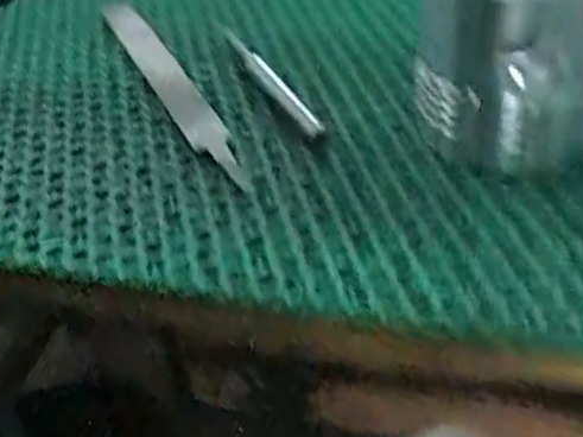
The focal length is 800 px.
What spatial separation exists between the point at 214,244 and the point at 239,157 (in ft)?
0.184

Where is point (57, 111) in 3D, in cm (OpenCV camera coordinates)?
(-12.4, -5.7, 41.9)

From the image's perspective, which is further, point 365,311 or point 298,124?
point 298,124

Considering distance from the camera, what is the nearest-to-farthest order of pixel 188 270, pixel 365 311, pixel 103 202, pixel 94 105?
pixel 365 311
pixel 188 270
pixel 103 202
pixel 94 105

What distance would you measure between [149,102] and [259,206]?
108 mm

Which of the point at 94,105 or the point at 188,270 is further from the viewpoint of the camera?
the point at 94,105

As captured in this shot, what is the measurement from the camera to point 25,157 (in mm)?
389

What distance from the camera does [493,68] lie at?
0.308m

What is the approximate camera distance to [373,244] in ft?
1.028

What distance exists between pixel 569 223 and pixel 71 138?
0.783 ft

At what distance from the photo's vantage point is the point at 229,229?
33.0cm

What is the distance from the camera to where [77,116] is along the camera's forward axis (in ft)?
1.358

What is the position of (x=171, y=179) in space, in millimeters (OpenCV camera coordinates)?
(-54, -17, 361)

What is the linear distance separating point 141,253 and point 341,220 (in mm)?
83

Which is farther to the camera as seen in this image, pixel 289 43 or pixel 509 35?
pixel 289 43

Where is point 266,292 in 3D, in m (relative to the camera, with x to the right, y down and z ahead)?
(-0.009, 0.028, 0.297)

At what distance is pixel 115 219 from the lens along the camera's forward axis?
344mm

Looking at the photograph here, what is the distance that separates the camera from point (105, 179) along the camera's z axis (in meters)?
0.366

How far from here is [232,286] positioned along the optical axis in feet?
0.994

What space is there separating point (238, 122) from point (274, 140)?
24mm

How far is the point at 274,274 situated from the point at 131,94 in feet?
0.542

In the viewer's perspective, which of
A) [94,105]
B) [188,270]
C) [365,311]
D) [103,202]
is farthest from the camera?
[94,105]

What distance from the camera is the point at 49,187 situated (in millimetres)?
366
